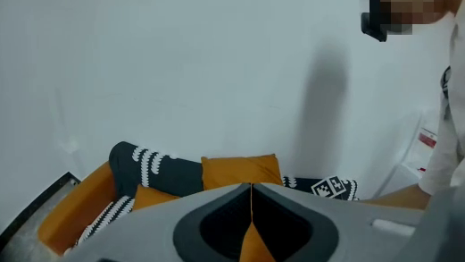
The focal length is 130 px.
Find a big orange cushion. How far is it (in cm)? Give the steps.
Position in the image: (240, 171)
Endpoints: (201, 174), (279, 169)
Apparent span = √((279 − 201)² + (174 − 169)²) = 78 px
Real span ≈ 35.1 cm
Depth = focal length × real span / apparent span = 130 × 35.1 / 78 = 58.5 cm
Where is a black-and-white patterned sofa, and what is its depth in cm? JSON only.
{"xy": [158, 169], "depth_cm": 60.1}
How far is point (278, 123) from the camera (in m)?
0.616
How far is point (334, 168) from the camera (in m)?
0.720
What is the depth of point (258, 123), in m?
0.613
